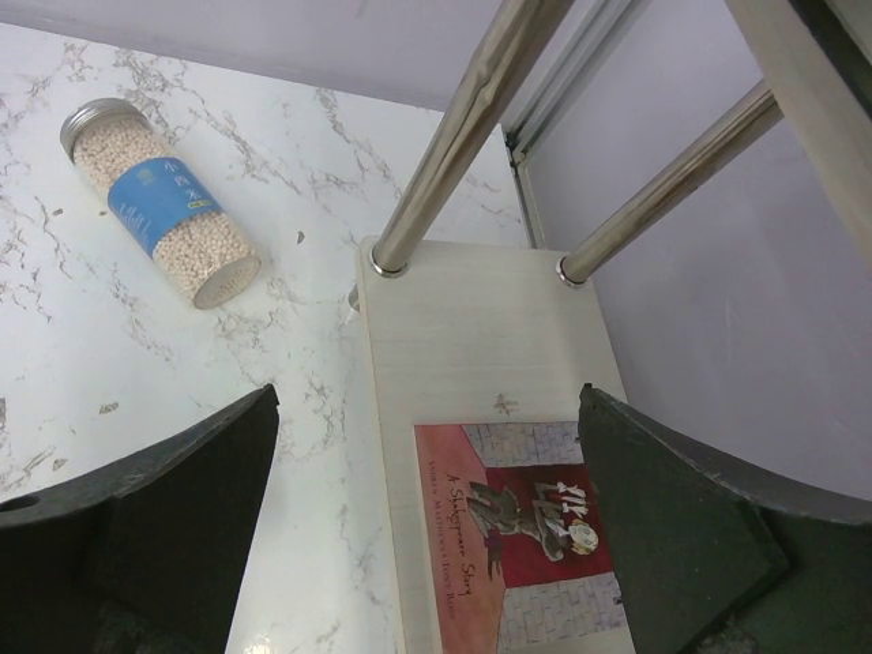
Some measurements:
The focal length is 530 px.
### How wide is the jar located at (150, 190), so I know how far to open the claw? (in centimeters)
5.5 centimeters

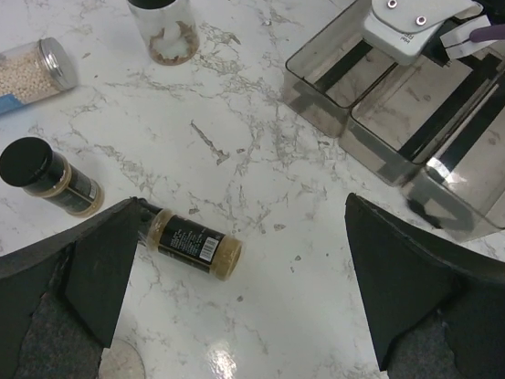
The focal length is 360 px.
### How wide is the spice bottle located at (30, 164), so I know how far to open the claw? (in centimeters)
3.6 centimeters

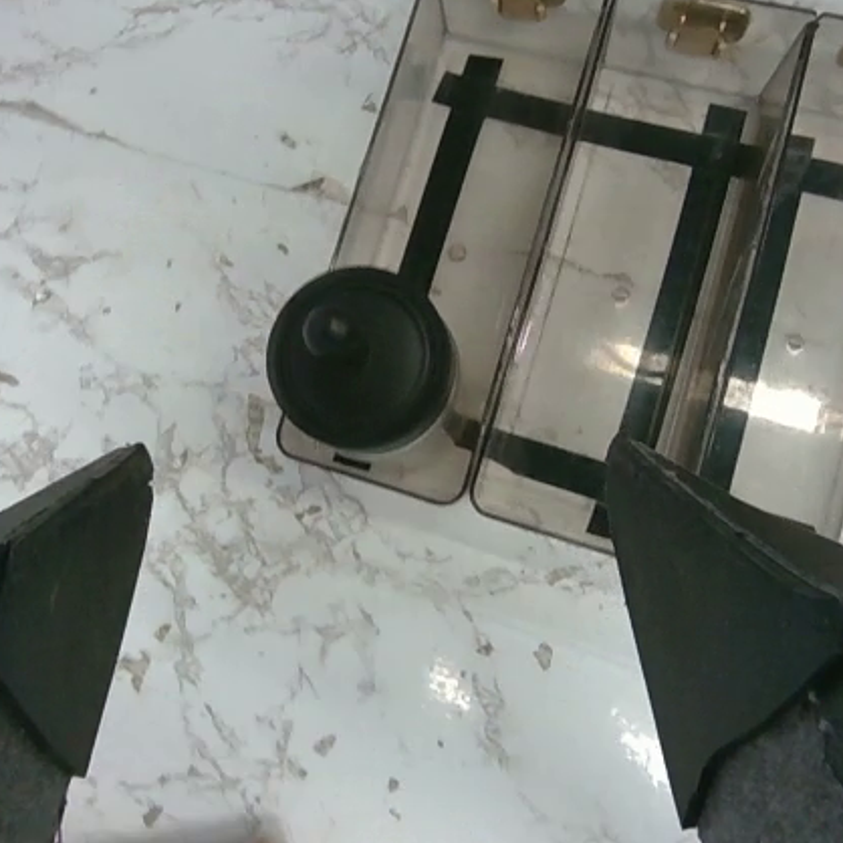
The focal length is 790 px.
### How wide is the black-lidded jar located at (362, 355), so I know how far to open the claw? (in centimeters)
6.3 centimeters

